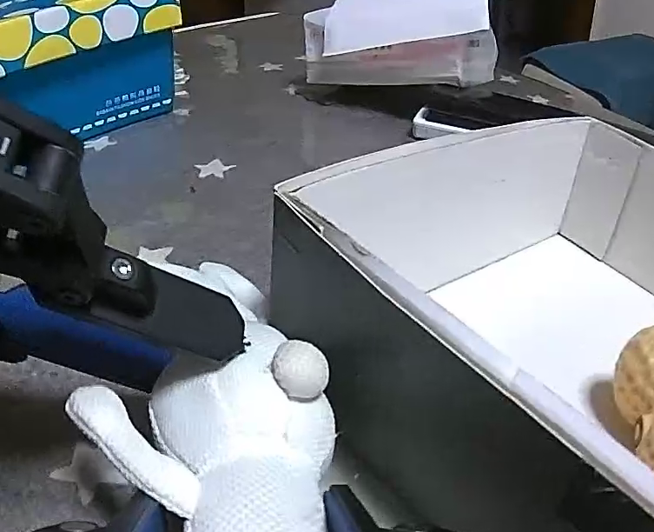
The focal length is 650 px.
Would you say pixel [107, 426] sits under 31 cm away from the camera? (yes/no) yes
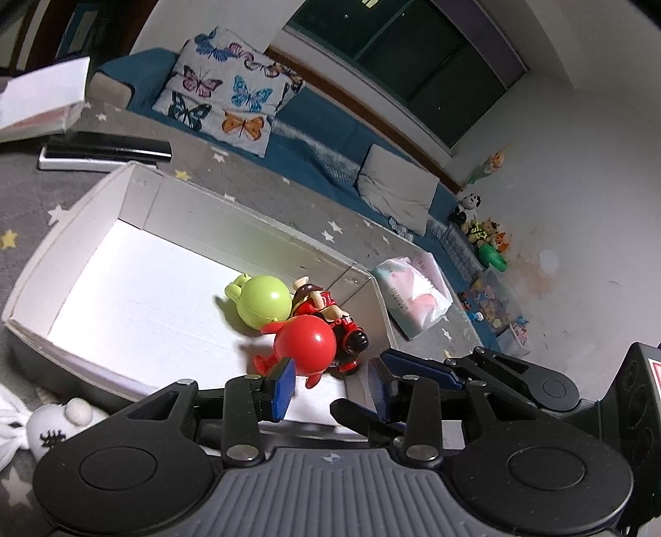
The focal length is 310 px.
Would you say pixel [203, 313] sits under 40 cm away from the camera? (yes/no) yes
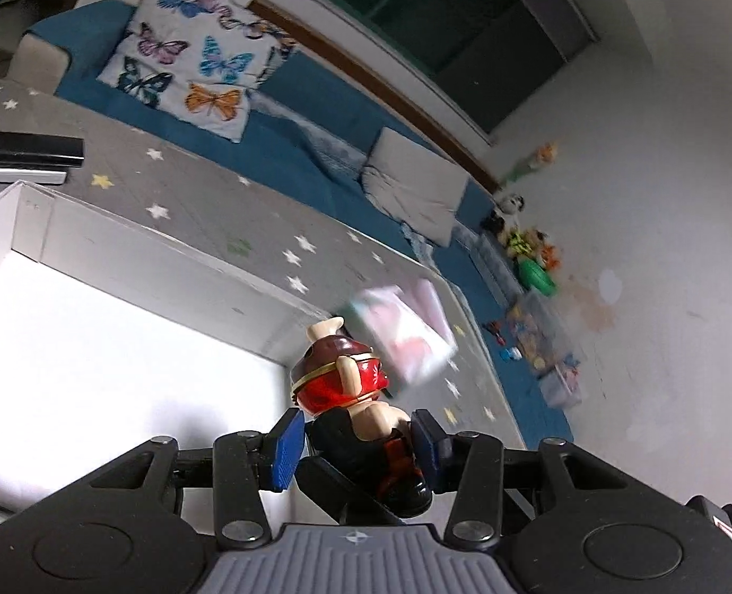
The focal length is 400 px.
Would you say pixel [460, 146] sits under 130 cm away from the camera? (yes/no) no
